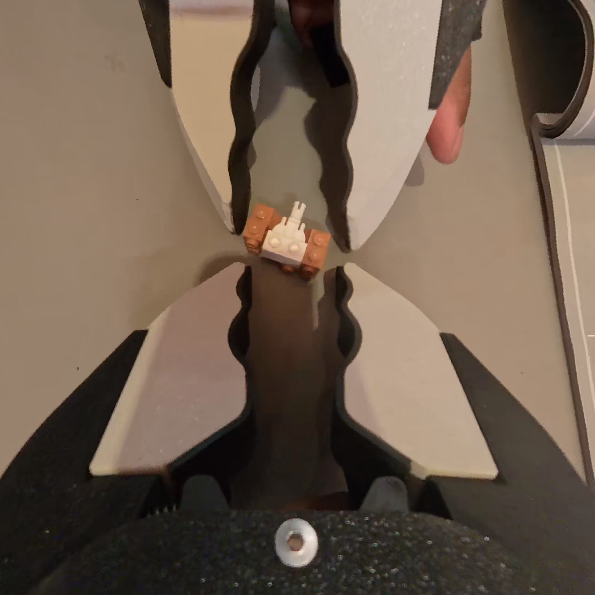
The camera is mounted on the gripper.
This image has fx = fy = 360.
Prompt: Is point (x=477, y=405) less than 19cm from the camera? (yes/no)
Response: yes

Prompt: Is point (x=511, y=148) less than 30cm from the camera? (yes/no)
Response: yes

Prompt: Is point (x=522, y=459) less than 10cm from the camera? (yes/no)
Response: yes

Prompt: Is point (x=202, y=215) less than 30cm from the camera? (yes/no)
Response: yes

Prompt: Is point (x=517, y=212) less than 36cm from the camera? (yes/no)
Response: yes

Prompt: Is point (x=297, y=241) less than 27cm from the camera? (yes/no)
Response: yes

